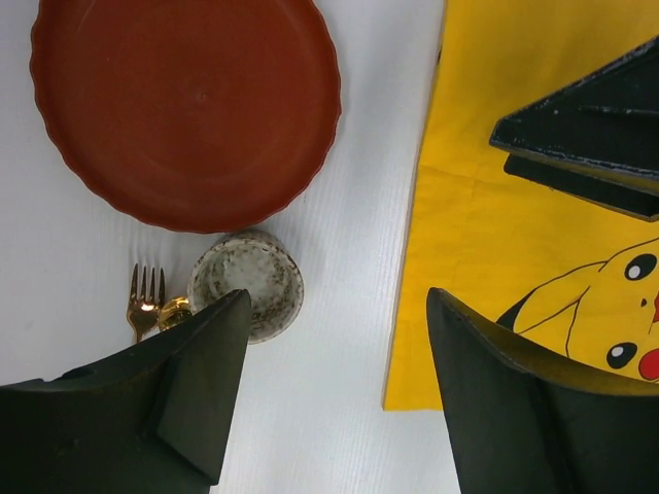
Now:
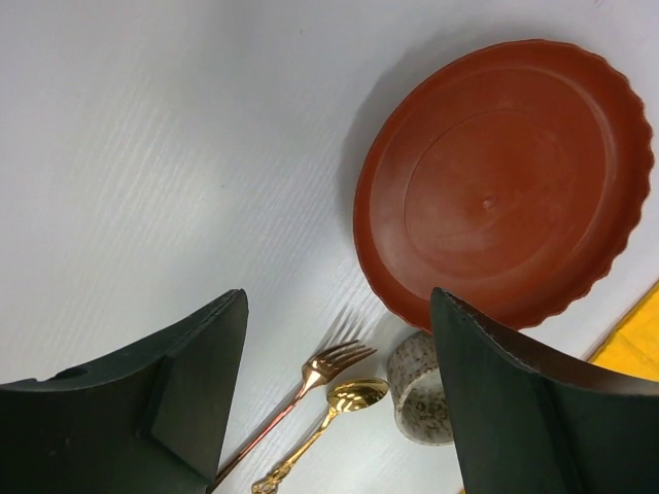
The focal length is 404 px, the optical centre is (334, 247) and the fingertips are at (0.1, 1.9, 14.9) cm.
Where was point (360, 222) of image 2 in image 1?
[67, 146]
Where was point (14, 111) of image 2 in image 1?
out of view
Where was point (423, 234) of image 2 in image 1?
[152, 138]
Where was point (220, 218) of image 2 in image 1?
out of view
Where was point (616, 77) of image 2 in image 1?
out of view
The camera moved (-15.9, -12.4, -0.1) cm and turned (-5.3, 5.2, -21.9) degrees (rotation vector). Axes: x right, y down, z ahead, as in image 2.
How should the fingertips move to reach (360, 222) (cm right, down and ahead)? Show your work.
Same point in image 1: (67, 146)
Lens distortion: small
Without the rotation = (67, 146) rotated by (5.3, -5.2, 21.9) degrees = (71, -13)
Parallax in x = 71 - 360 = -289 px
Pixels from centre = 71 - 334 = -263 px
Depth = (focal length · move right - pixels from centre · move ahead) / parallax = (404 · (-15.9) - (-263) · (-0.1)) / (-289) = (-6423.6 - 26.3) / (-289) = -6449.9 / (-289) = 22.3 cm
Right of the camera = (x - centre x) · depth / focal length = (360 - 334) · 22.3 / 404 = 1.4 cm
Down from the camera = (y - centre y) · depth / focal length = (222 - 247) · 22.3 / 404 = -1.4 cm
From the fingertips = (right, down, depth) - fingertips = (1.4, -1.4, 22.3) - (0.1, 1.9, 14.9) = (1.3, -3.3, 7.4) cm
Between the fingers? no
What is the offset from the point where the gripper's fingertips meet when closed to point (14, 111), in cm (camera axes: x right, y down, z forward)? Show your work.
Same point in image 1: out of view, so can't triangulate
Estimated depth ≈ 18.7 cm
Right of the camera ≈ -15.0 cm
Down from the camera ≈ -6.4 cm
From the fingertips = (right, down, depth) - fingertips = (-15.0, -6.4, 18.7) - (0.1, 1.9, 14.9) = (-15.1, -8.3, 3.8) cm
Between the fingers? no
